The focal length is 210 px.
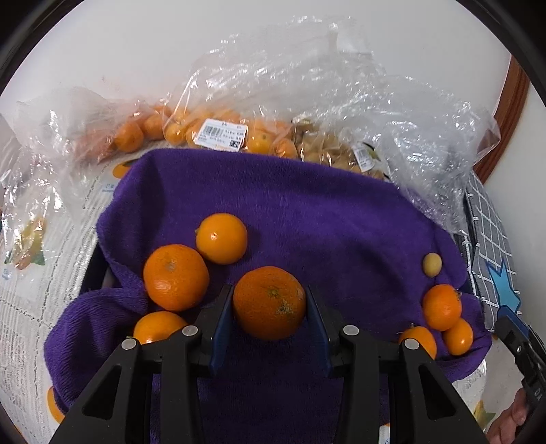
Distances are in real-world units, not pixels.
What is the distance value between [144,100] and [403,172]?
36.8 centimetres

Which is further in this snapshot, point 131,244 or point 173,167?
point 173,167

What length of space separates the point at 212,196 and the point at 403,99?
25.4 cm

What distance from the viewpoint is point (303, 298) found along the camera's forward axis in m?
0.105

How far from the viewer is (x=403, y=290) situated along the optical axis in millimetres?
156

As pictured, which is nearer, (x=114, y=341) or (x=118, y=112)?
(x=114, y=341)

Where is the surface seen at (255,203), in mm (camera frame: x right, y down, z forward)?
(-13, -30, 185)

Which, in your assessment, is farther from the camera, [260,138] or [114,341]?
[260,138]

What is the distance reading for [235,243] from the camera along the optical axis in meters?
0.131

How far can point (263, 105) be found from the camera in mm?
230

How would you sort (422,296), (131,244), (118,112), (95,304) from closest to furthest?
1. (95,304)
2. (131,244)
3. (422,296)
4. (118,112)

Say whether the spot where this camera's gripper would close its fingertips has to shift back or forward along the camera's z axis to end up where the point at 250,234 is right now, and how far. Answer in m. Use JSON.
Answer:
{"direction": "forward", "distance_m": 0.034}

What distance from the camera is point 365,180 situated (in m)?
0.197

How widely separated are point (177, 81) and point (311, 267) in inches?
12.14

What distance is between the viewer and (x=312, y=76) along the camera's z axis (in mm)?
216

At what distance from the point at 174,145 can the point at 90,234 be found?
0.490 feet

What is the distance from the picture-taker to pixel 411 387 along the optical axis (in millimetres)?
42

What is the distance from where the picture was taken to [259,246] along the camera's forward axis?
15.9 centimetres

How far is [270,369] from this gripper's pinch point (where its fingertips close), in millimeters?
49

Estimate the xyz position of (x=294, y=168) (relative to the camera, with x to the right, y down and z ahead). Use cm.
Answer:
(2.3, -6.3, 18.5)

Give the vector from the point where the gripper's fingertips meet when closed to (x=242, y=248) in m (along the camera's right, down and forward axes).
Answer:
(-0.017, -0.027, 0.006)

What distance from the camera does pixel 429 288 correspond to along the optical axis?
0.164 m

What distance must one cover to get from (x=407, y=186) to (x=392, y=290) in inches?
4.98

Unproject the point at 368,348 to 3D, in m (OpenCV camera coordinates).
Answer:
(0.036, 0.041, 0.063)

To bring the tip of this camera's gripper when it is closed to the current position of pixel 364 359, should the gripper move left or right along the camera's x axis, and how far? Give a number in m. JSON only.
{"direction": "right", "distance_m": 0.033}

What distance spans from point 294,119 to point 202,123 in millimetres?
118

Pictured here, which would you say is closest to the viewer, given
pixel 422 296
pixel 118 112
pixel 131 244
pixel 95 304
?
pixel 95 304
